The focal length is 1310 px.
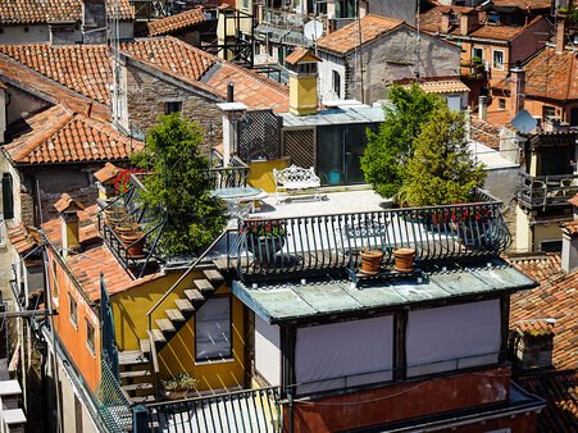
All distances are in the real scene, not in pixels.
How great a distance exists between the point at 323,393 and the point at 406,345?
5.19ft

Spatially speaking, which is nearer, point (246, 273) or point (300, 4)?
point (246, 273)

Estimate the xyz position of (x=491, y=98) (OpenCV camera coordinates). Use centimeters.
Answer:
(927, -543, 6023)

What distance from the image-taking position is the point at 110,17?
38.5 m

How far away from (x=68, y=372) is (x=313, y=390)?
5.72m

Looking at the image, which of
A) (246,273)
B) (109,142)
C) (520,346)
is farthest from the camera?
(109,142)

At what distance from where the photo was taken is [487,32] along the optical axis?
6373 cm

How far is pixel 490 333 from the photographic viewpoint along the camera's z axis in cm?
2098

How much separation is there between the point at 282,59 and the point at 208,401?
3619cm

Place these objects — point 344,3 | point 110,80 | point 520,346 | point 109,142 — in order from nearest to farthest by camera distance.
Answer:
point 520,346, point 109,142, point 110,80, point 344,3

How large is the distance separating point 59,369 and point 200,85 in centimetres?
1070

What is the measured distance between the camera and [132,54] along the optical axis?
112 feet

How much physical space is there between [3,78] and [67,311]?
1030 centimetres

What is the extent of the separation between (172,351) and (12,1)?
29.6m

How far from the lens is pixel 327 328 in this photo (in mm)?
19534

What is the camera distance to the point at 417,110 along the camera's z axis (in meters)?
24.1

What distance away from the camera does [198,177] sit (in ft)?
67.1

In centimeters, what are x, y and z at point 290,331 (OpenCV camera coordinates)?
(2, 168, 1923)

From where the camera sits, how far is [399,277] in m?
20.3

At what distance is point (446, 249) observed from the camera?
20730mm

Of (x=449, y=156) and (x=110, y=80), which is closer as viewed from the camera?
(x=449, y=156)

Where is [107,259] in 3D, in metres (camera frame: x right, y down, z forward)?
(-3.09, 0.73, 22.27)

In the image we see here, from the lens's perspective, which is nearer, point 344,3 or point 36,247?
point 36,247
